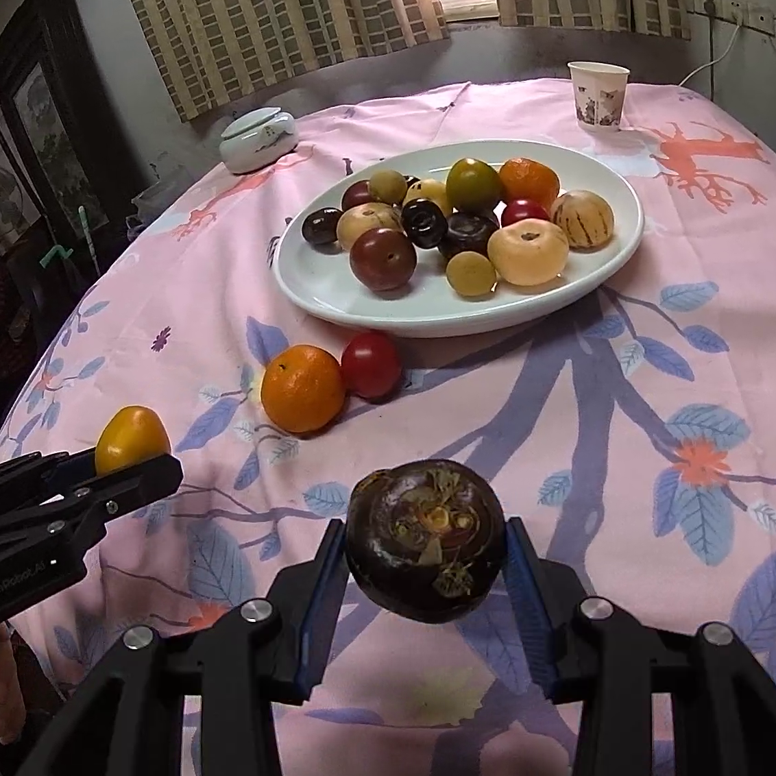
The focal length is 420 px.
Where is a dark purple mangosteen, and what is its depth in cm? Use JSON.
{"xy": [426, 539], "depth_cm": 10.2}
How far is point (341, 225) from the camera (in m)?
0.27
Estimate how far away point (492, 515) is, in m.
0.11
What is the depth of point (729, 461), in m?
0.15
